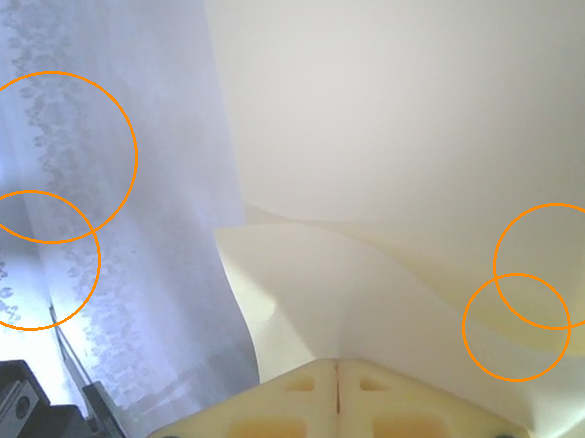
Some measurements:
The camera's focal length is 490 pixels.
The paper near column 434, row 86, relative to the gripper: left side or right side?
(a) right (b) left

(a) right

